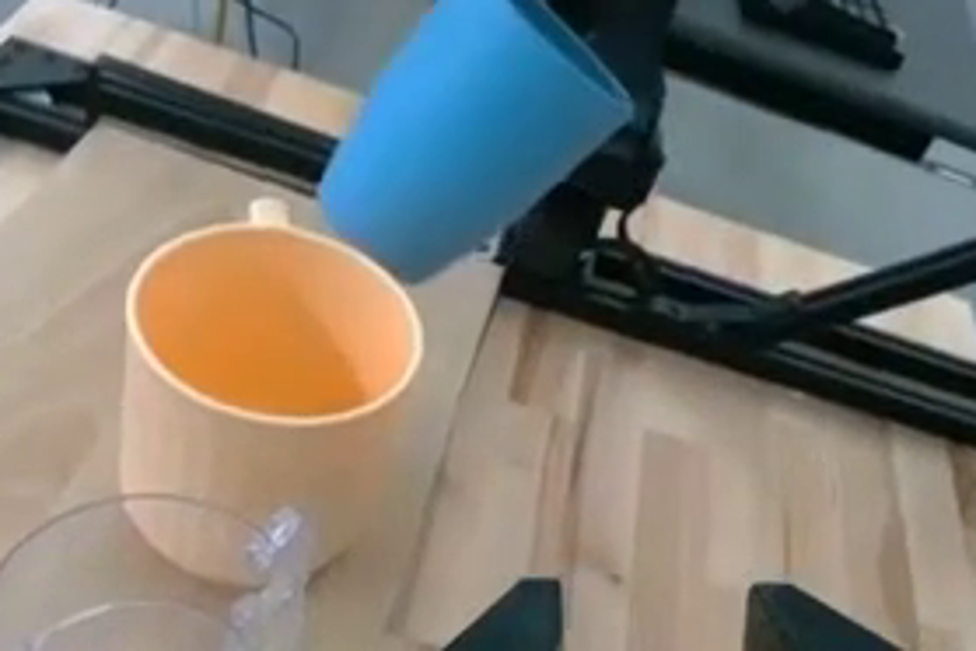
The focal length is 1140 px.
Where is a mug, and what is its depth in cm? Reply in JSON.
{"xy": [271, 320], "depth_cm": 36.5}
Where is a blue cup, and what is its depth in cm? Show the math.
Pixel: (494, 106)
Edges: (382, 77), (543, 195)
Span in pixels = √((543 - 382)² + (195 - 77)²) = 200 px
Real span ≈ 6.8 cm
Distance from the camera = focal length · real span / span in pixels = 1140 · 6.8 / 200 = 38.8 cm
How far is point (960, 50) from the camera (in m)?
1.09
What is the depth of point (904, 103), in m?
0.98
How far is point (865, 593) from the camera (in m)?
0.67
